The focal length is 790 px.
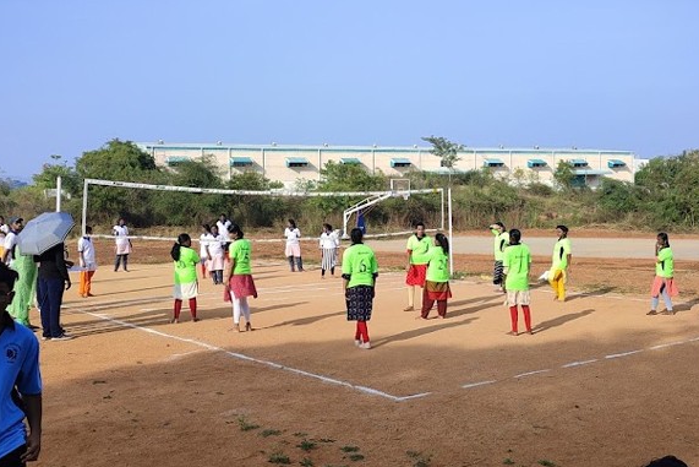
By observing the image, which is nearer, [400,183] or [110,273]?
[110,273]

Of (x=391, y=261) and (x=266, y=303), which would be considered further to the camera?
(x=391, y=261)

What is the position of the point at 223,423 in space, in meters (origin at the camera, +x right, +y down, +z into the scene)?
(-1.17, 1.76, 7.31)

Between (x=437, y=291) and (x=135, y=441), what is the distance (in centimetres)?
804

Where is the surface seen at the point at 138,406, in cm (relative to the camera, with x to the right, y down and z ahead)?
(-213, 174, 793)

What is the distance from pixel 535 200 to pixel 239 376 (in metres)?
49.3

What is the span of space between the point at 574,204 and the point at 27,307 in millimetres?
50085

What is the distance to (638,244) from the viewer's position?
1495 inches

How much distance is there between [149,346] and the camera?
11.5 meters

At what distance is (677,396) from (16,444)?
23.3ft

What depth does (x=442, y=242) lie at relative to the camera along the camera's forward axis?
13.9 m

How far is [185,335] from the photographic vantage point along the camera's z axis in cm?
1244

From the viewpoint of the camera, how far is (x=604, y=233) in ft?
153

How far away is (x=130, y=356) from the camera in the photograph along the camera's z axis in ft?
35.1

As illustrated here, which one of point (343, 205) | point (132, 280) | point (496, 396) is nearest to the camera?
point (496, 396)

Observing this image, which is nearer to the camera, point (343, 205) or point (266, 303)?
point (266, 303)

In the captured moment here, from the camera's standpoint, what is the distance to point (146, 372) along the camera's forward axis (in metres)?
9.65

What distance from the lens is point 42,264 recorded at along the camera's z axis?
11439 mm

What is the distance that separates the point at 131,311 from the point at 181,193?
87.1ft

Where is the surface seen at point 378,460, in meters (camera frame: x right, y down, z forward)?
(0.23, 1.80, 6.30)

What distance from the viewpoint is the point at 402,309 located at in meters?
15.7

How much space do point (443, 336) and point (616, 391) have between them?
3971 millimetres

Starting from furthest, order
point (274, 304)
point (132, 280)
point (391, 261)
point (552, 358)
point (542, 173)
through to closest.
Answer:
point (542, 173) → point (391, 261) → point (132, 280) → point (274, 304) → point (552, 358)
